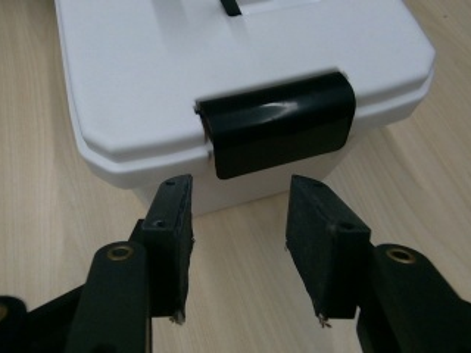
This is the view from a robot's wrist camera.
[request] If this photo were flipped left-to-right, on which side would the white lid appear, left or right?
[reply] right
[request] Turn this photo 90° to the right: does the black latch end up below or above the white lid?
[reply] below
